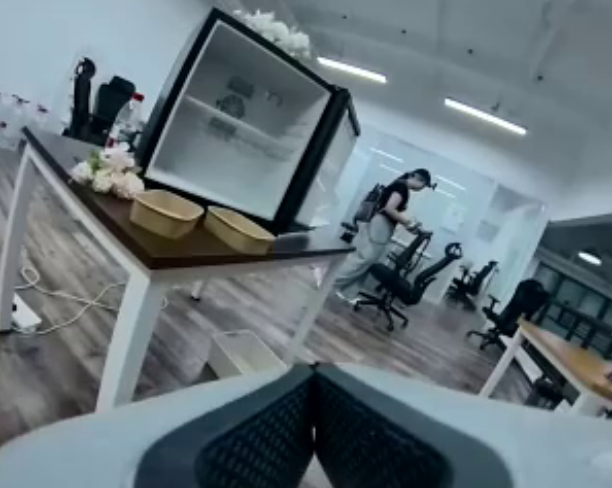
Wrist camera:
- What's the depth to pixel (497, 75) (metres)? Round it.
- about 3.8 meters
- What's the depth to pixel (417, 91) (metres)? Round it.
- about 5.0 meters
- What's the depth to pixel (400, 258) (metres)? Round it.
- about 3.0 meters
